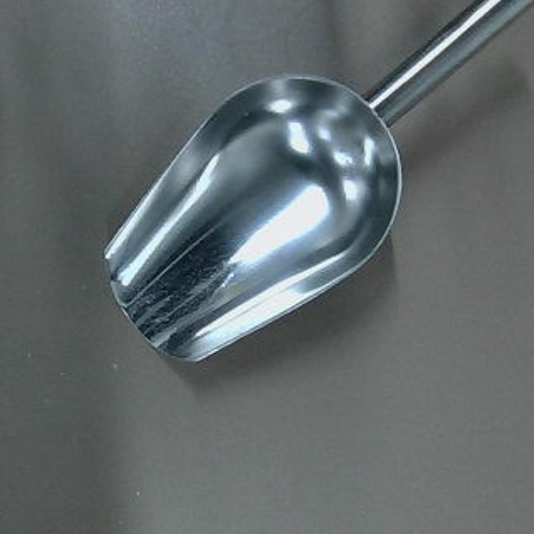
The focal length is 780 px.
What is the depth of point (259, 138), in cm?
35.4
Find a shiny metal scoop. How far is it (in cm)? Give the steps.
Location: (277, 200)
Opposite edges: (274, 78), (397, 202)
Size in the image = sqrt((397 - 274)^2 + (202 - 78)^2) = 175 px
Actual size: about 7.8 cm
Depth = focal length * actual size / size in the image = 780 * 7.8 / 175 = 34.8 cm
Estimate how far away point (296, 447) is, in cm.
37.5
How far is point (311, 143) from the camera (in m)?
0.353
